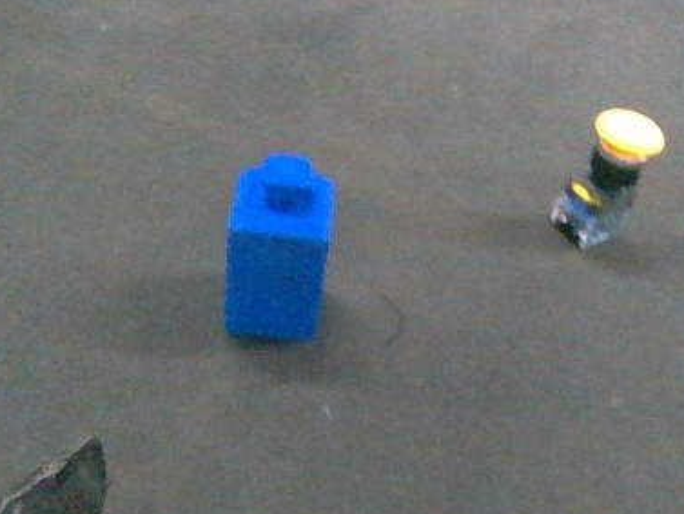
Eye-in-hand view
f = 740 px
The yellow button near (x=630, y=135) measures 1.4 inches across.
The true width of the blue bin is 1.7 inches.
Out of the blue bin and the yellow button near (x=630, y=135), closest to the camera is the blue bin.
